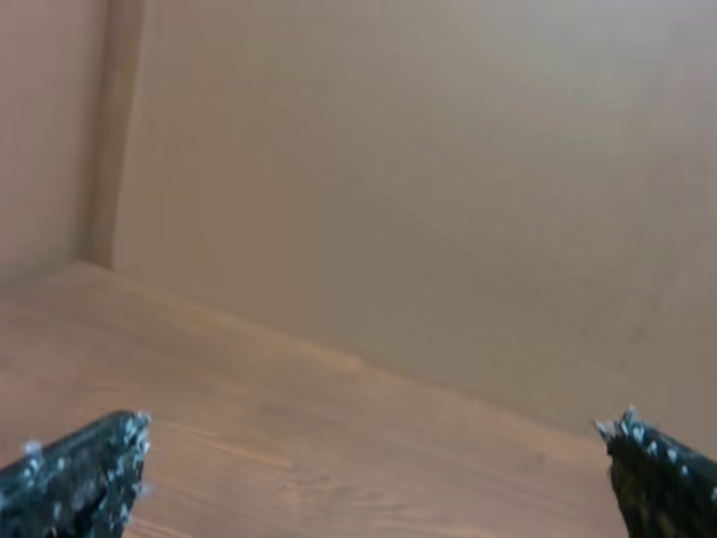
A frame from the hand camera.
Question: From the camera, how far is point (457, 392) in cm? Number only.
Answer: 74.2

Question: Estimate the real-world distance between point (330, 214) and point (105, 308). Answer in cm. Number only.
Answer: 34.7

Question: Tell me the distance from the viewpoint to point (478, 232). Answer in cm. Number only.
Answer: 69.2

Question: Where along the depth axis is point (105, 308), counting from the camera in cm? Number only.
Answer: 70.4

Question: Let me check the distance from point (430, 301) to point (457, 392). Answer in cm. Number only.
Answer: 14.7

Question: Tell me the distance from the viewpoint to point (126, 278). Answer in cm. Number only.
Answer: 79.3

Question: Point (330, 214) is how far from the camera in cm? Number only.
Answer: 73.2

